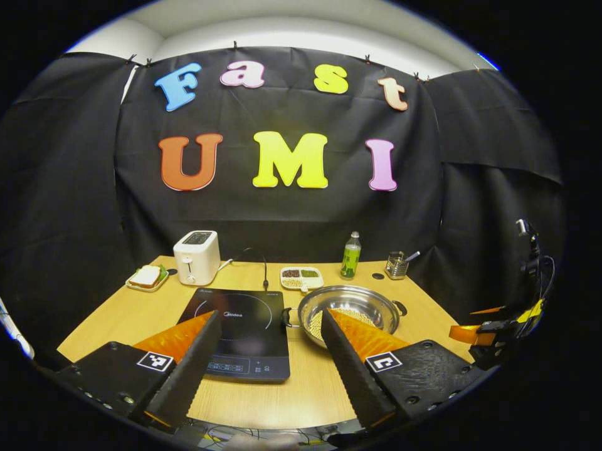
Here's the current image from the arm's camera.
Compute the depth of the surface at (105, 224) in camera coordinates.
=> approximately 58.8 cm
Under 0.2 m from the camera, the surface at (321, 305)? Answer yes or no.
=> no
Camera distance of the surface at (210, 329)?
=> approximately 10.6 cm
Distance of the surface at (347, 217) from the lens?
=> approximately 91.2 cm
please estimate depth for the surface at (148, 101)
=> approximately 58.7 cm
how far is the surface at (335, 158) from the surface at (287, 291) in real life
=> approximately 65.2 cm
